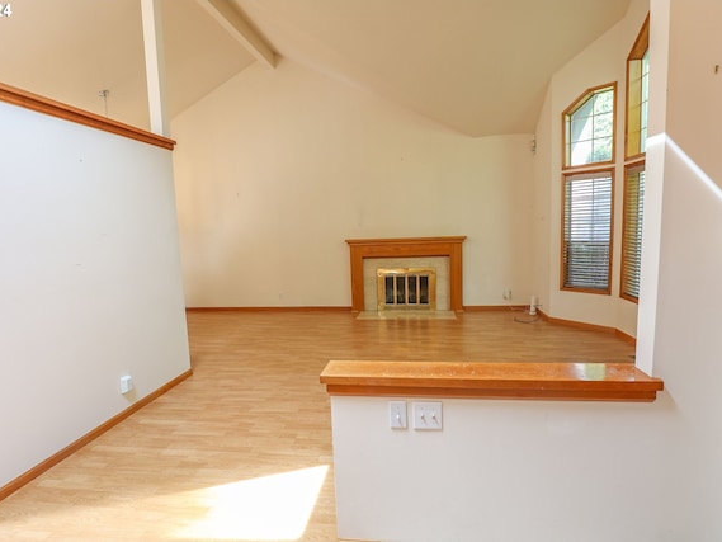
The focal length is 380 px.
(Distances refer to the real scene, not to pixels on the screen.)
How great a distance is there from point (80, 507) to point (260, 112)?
212 inches

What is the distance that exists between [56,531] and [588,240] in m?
5.02

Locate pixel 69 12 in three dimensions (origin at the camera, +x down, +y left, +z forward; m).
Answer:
(-2.24, 2.53, 3.25)

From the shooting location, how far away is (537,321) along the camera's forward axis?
480 centimetres

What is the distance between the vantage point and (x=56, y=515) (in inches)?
68.8

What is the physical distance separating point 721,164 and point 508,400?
100 cm

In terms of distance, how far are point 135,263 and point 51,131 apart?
1.00 meters

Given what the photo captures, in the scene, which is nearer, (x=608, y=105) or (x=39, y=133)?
(x=39, y=133)

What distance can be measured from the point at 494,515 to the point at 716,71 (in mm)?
1635

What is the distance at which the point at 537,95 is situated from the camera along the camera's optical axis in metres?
4.50

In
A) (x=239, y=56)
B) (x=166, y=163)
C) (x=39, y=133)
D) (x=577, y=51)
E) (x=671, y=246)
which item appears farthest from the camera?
(x=239, y=56)

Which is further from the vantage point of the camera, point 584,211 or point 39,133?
point 584,211

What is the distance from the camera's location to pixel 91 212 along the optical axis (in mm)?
2448

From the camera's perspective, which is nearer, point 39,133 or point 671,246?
point 671,246

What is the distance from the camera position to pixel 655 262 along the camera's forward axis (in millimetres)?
1219

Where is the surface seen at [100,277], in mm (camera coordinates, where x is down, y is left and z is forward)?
(43, 1745, 2519)

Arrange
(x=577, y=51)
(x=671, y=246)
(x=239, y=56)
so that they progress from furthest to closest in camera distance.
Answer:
(x=239, y=56) > (x=577, y=51) > (x=671, y=246)

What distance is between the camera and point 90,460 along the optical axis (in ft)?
7.15

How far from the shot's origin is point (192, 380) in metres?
3.34

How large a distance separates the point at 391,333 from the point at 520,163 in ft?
10.0

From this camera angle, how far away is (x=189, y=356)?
3706 millimetres

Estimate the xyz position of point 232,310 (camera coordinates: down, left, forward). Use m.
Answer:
(0.65, 2.12, 6.22)

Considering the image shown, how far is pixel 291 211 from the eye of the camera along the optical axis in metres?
5.92
